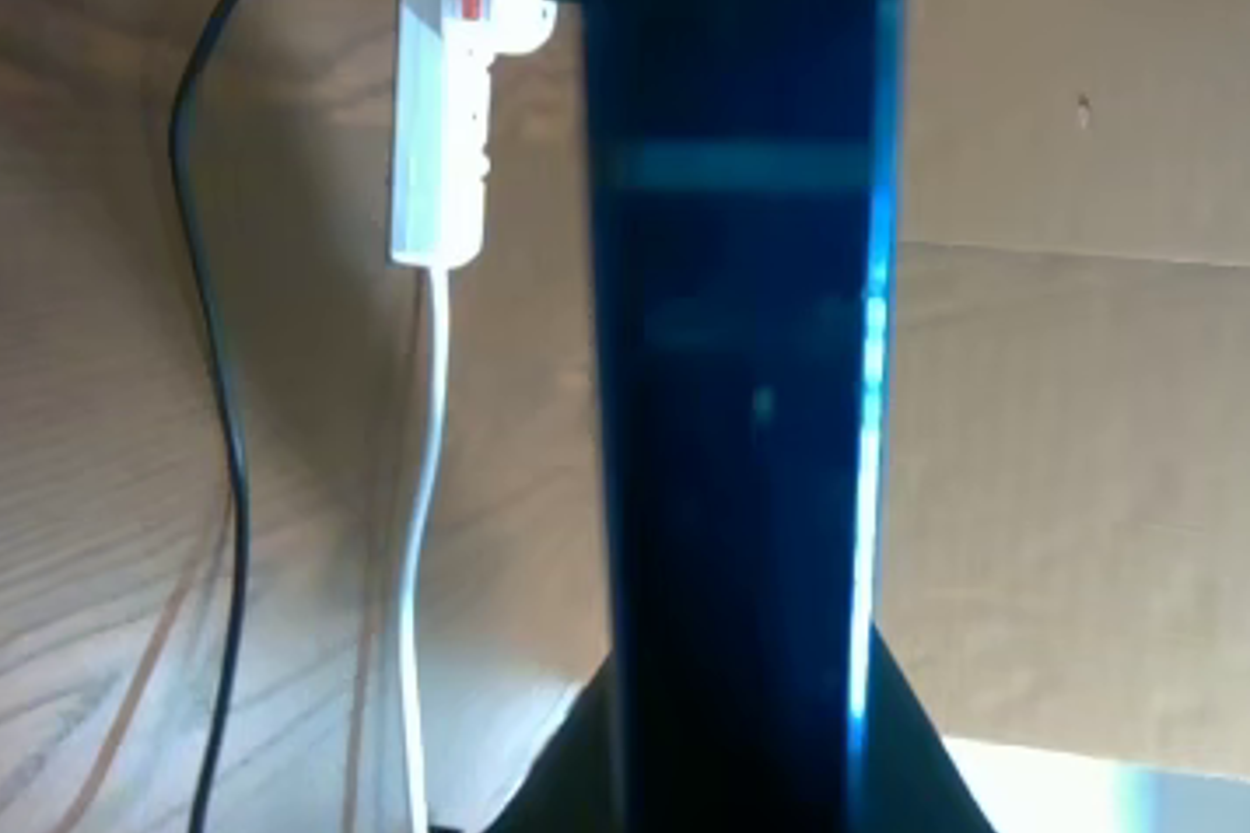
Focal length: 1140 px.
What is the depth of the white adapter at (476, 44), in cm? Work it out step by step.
Actual span: about 6.0 cm
Opposite edges: (400, 42), (537, 46)
Apparent span = sqrt((537 - 400)^2 + (46 - 42)^2) = 137 px
Depth = focal length * actual span / apparent span = 1140 * 6.0 / 137 = 49.9 cm
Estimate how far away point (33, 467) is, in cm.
31.5
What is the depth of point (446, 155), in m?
0.52
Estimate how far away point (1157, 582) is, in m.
0.90
